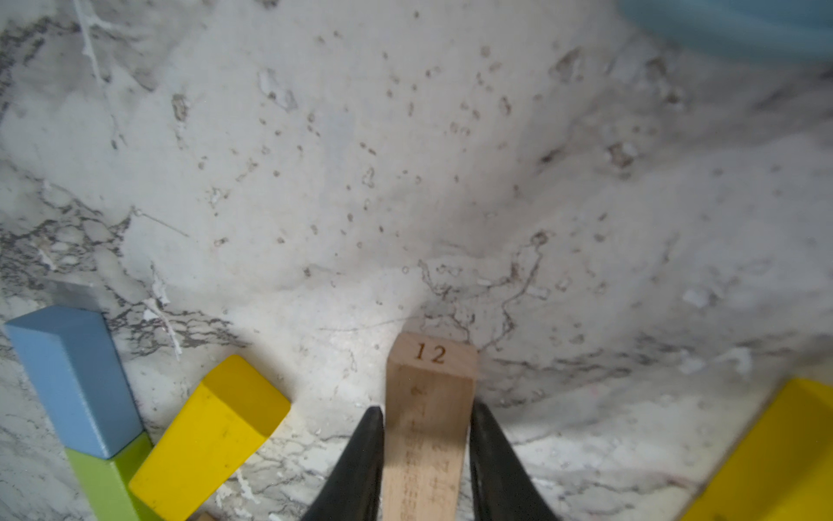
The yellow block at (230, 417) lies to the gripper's left.
